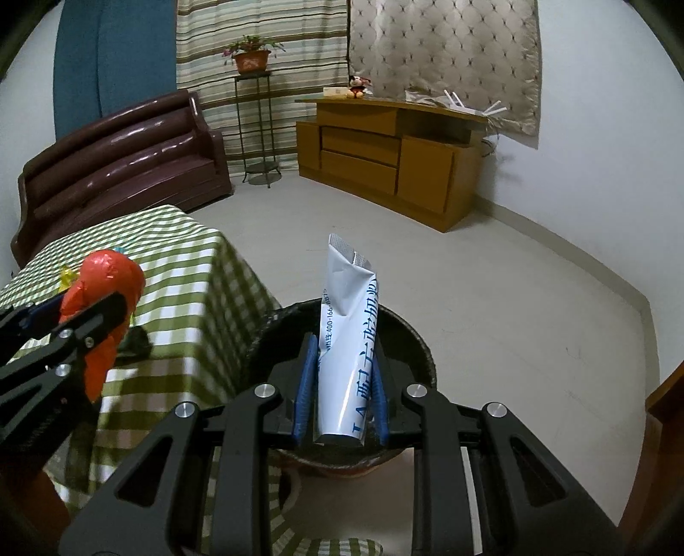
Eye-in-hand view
How far is the white toothpaste tube at <349, 338> beyond the point at <267, 432> as seen from the camera?
(A) 20 mm (B) 43 mm (C) 63 mm (D) 29 mm
Answer: (B)
is the camera less than 200 mm away from the point at <293, 332>
(A) No (B) Yes
Answer: (A)
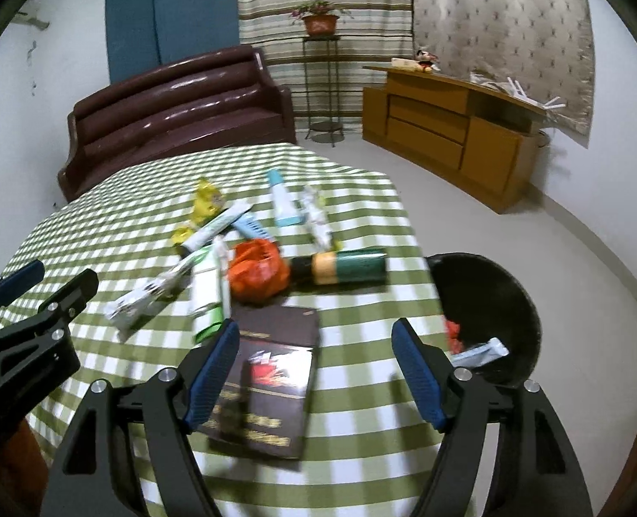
How far is the black bin at <487, 310> beyond the green can at <349, 266> as seen from the camera?
(A) 116 mm (B) 176 mm (C) 50 mm (D) 76 mm
Answer: (B)
is the camera less than 70 mm away from the point at <284, 377>
(A) Yes (B) No
Answer: (B)
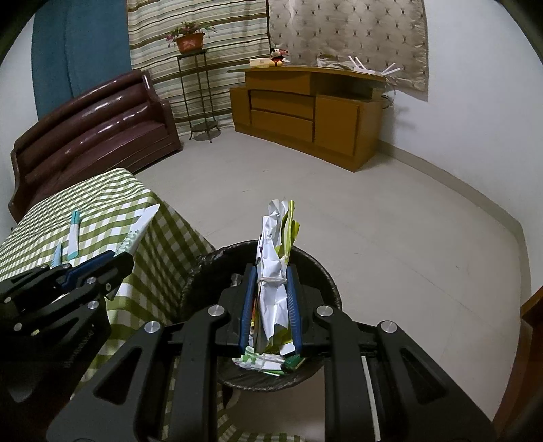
How far is the point at <262, 62> beyond the point at <271, 347> as seen from the camera?
(A) 2252 mm (B) 1370 mm
Answer: (B)
is the camera less than 100 mm away from the trash bin at <323, 274>
(A) Yes (B) No
Answer: (B)
